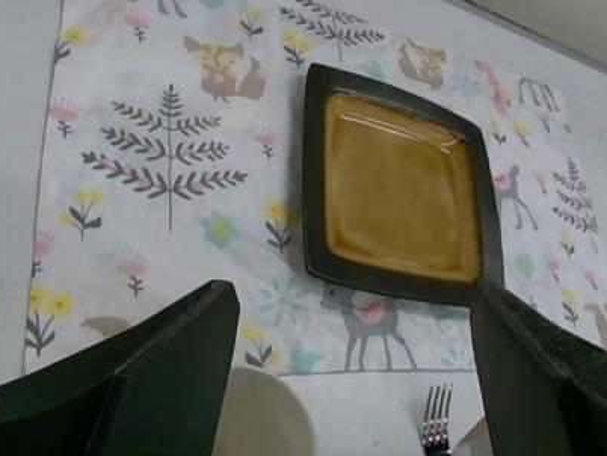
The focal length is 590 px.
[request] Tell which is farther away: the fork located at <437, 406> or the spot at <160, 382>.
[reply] The fork located at <437, 406>
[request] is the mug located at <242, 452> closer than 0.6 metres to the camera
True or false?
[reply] True
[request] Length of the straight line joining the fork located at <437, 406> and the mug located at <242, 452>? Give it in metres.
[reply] 0.195 metres
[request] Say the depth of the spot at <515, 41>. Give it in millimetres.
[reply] 706 millimetres
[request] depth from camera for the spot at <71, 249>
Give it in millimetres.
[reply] 377 millimetres
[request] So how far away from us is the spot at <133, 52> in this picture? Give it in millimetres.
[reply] 450 millimetres
